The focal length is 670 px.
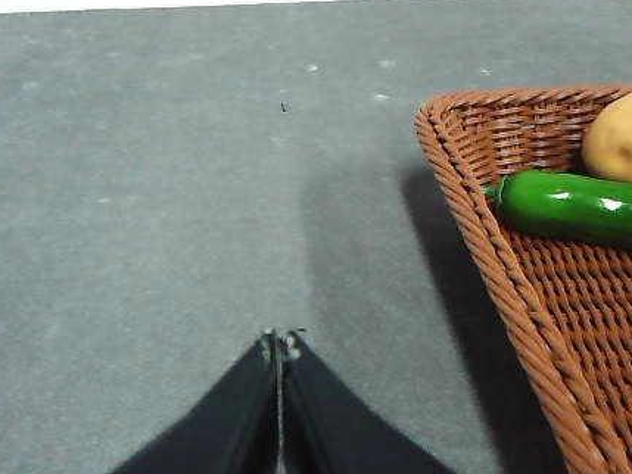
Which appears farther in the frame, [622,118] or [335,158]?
[335,158]

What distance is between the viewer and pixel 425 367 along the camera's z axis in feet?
0.96

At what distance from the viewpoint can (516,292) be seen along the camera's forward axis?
0.766ft

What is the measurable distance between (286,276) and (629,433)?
0.17m

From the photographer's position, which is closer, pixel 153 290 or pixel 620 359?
pixel 620 359

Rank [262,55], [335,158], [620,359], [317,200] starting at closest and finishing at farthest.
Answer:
[620,359] < [317,200] < [335,158] < [262,55]

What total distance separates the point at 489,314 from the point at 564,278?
3.9 cm

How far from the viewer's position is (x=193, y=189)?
0.41 metres

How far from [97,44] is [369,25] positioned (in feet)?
0.86

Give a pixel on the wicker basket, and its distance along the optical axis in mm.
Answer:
(489, 248), 253 mm

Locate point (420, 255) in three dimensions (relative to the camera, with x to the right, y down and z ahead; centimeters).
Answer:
(5.5, 1.0, 35.5)

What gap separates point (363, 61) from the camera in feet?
1.91

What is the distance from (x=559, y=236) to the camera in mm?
343

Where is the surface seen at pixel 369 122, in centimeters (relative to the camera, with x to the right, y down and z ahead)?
(3.8, -8.3, 48.4)

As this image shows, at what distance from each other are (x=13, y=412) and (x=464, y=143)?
0.844 ft

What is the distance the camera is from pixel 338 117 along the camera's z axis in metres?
0.49

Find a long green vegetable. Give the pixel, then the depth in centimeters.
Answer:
(615, 217), 32.6 centimeters

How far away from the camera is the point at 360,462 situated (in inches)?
3.25

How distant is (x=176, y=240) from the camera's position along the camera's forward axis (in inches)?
14.41
